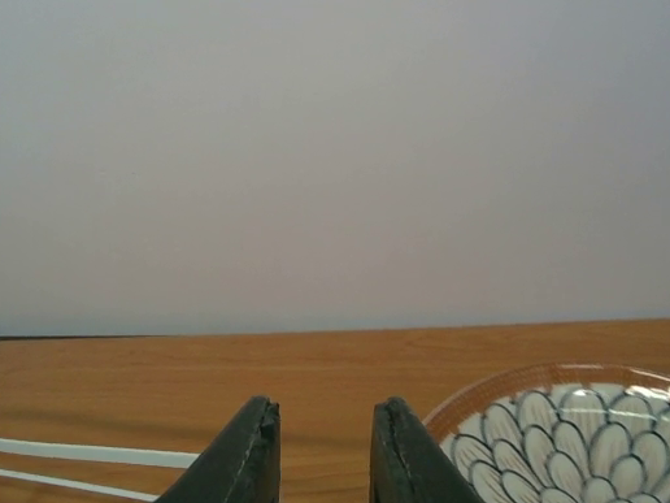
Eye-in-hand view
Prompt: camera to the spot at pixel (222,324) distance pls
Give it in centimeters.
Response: The spot at pixel (222,324) has a depth from the camera of 55.9 centimeters.

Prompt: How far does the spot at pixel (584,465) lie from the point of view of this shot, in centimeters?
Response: The spot at pixel (584,465) is at a depth of 27.9 centimeters.

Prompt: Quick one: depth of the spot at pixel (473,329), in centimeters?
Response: In this image, the depth of the spot at pixel (473,329) is roughly 46.7 centimeters.

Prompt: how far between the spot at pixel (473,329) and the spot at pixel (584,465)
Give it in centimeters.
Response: The spot at pixel (473,329) and the spot at pixel (584,465) sit about 19.4 centimeters from each other.

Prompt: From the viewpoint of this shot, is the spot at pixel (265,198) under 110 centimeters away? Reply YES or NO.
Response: YES

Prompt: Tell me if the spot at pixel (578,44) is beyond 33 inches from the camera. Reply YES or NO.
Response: NO

